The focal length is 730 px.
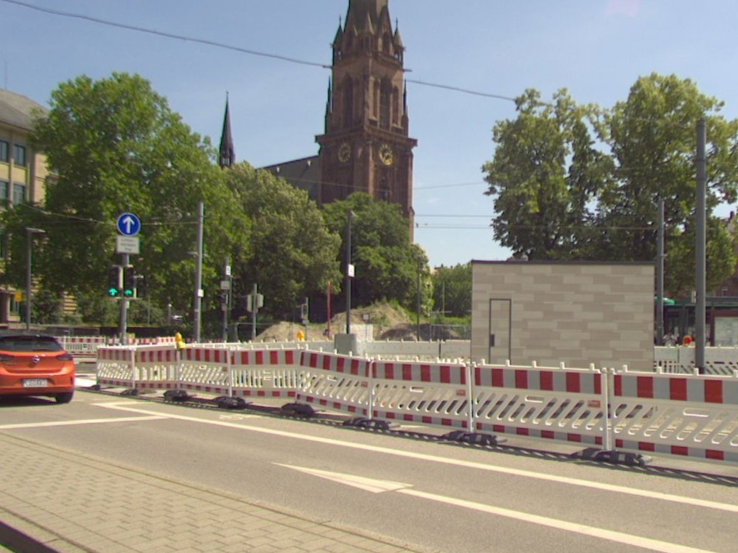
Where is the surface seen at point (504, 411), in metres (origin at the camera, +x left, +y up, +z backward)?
(-2.76, -2.66, -14.38)

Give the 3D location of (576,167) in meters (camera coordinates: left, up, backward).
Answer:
(-16.99, 8.71, -58.38)

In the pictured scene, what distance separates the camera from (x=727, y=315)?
2867 cm

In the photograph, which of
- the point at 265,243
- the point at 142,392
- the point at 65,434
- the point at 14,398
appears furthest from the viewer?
the point at 265,243

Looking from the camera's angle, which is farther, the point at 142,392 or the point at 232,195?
the point at 232,195

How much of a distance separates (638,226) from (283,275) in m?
30.7

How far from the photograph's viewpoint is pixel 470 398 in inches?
572

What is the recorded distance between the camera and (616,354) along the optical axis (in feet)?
45.9

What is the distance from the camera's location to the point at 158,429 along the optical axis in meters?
11.0

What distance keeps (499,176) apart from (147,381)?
44.2m

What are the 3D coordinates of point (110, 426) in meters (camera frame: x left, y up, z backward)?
(3.91, -2.24, -11.47)

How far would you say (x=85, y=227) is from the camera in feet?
189

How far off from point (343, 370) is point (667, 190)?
43140mm

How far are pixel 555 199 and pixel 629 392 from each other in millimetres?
45858

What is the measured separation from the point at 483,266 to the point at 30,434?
8508 mm

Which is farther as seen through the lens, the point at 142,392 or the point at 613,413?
the point at 142,392

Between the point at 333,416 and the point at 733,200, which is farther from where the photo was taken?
the point at 733,200

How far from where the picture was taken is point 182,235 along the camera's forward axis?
57920 millimetres

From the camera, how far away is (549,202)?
199 ft

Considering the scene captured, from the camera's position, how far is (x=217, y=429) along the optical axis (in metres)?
11.2

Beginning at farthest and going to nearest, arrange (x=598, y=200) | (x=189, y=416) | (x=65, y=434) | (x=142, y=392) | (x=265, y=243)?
(x=265, y=243), (x=598, y=200), (x=142, y=392), (x=189, y=416), (x=65, y=434)

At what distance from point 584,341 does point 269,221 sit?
52840mm

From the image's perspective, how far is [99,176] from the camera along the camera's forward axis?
179 feet
